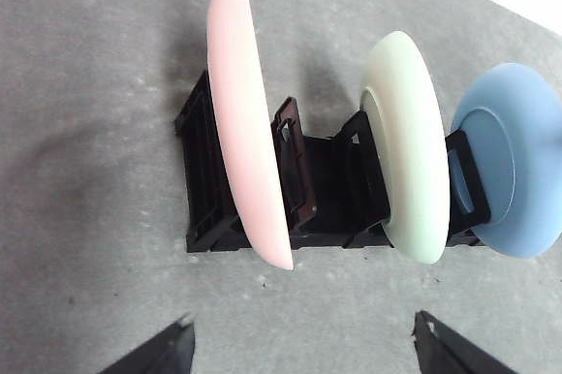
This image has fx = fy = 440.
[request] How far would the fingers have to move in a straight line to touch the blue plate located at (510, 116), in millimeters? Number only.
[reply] 355
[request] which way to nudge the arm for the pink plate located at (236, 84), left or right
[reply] left
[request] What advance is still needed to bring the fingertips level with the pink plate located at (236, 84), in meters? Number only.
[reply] 0.130
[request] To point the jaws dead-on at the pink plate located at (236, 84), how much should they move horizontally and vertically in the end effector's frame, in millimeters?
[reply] 36 left; 58 up
